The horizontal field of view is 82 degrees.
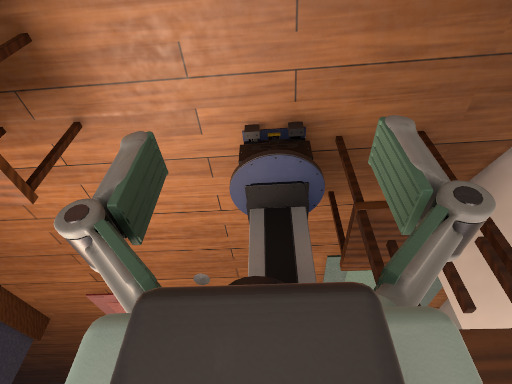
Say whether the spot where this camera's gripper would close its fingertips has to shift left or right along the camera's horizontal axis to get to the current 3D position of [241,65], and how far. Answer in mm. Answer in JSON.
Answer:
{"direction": "left", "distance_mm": 62}

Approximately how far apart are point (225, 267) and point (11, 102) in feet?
5.371

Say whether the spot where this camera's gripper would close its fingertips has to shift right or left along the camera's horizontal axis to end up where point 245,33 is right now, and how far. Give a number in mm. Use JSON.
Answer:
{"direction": "left", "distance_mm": 43}

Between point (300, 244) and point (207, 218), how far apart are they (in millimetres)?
800

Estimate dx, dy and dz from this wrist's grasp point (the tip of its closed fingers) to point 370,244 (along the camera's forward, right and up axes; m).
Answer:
(0.823, 0.369, -0.193)

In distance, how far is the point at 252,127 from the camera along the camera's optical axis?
4.413 ft

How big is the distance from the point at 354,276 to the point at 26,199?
214.9 centimetres

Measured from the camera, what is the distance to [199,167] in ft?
5.111

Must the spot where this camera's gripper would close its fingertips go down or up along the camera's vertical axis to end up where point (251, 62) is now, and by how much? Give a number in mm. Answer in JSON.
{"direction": "up", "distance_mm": 491}

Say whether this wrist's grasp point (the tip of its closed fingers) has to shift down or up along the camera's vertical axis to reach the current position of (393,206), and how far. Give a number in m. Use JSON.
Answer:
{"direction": "down", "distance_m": 0.027}

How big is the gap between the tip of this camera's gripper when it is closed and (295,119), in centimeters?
126.2

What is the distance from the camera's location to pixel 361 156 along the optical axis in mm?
1495

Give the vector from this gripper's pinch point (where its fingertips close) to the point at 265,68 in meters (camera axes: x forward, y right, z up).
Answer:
(1.044, 0.034, 0.474)

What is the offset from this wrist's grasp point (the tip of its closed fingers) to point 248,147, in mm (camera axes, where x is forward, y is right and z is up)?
(1197, -38, 181)

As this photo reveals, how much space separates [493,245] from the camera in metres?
0.948

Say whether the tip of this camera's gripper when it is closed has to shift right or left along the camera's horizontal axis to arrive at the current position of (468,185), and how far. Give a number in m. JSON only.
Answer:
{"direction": "right", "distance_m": 0.062}

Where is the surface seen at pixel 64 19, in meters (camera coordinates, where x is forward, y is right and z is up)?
(1.058, -0.690, 0.622)

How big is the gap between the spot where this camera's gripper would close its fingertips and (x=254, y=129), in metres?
1.226

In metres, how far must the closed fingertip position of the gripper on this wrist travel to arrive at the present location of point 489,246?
1.071

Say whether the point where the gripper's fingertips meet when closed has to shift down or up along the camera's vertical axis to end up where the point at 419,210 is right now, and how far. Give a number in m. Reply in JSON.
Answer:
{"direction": "down", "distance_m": 0.028}
